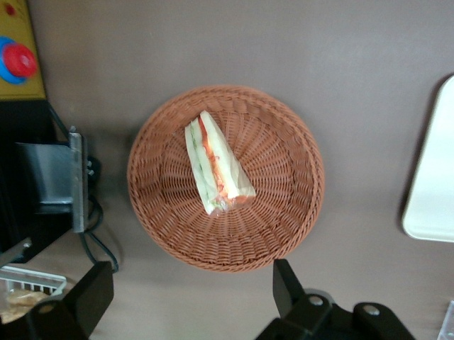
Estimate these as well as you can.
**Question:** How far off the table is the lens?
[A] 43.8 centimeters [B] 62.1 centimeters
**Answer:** A

